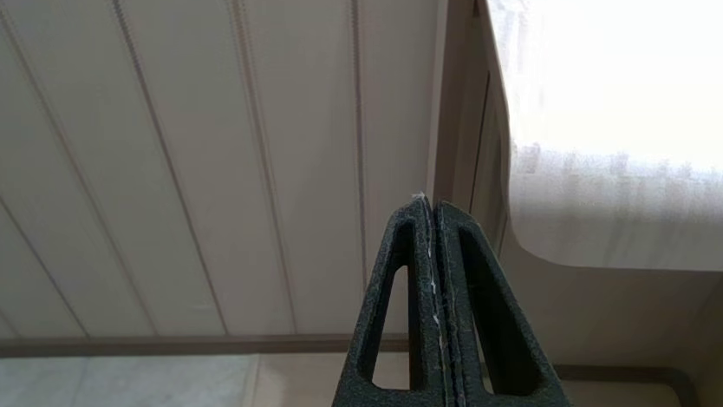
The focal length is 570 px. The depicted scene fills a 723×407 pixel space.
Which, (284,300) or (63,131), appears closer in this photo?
(63,131)

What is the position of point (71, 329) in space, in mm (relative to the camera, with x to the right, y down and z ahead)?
(-571, 249, 1120)

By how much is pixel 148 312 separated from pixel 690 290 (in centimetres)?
94.9

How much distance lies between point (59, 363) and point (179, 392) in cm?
27.7

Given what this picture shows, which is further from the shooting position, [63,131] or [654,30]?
[63,131]

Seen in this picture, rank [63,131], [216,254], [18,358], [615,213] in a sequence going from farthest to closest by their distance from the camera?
[18,358] → [216,254] → [63,131] → [615,213]

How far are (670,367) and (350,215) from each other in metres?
0.722

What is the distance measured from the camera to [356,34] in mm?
640

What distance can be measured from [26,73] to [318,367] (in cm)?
72.1

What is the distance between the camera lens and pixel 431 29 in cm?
63.3

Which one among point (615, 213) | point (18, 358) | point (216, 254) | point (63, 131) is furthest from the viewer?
point (18, 358)

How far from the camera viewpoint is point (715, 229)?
25.7 centimetres

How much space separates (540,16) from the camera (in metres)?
0.313

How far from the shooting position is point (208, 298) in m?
1.020

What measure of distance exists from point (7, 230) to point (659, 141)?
0.936 meters

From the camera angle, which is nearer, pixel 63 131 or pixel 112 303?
pixel 63 131

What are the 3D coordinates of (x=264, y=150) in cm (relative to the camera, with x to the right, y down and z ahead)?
(-12.7, -7.0, 76.7)

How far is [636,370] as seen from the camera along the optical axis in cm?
107.0

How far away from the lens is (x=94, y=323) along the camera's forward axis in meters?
1.094

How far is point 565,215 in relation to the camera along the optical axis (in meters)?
0.259

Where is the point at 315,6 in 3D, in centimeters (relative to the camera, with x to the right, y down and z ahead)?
(-4.8, -20.9, 61.7)

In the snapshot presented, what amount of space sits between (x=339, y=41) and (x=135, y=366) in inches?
33.21

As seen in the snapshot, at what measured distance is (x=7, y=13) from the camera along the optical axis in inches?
24.72
